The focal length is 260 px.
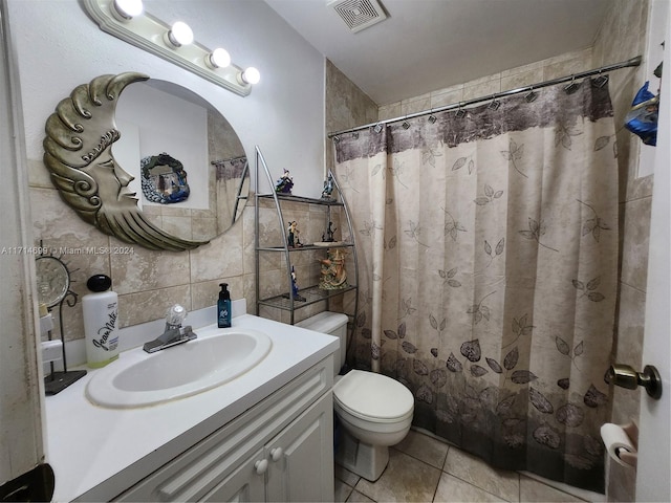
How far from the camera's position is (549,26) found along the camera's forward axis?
1492mm

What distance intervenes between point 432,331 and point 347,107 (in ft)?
5.59

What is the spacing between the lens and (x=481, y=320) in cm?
139

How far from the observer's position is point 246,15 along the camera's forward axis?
4.25ft

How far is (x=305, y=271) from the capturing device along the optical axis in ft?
5.50

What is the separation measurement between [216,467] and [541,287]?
1.47 metres

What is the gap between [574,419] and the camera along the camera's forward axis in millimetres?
1244

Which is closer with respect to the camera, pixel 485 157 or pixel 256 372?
pixel 256 372

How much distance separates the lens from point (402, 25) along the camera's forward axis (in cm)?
148

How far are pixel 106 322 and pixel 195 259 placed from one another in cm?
37

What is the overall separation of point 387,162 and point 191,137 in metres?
1.06

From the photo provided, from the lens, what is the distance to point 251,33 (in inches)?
52.0

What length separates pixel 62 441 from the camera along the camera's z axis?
0.52 meters

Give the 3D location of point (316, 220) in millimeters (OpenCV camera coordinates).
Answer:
(-128, -205, 1739)

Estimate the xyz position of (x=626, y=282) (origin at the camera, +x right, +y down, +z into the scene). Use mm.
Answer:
(1188, 126, 1073)

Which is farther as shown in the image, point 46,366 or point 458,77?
point 458,77

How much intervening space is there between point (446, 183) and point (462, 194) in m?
0.11

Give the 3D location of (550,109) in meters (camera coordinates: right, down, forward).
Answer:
(0.99, -0.65, 1.21)

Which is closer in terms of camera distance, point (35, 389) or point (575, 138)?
point (35, 389)

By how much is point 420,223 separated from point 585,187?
2.38 feet

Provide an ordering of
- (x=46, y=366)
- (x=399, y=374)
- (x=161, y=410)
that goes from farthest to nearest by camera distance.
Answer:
1. (x=399, y=374)
2. (x=46, y=366)
3. (x=161, y=410)

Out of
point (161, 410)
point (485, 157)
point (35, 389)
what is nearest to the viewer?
point (35, 389)

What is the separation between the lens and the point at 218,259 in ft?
3.96
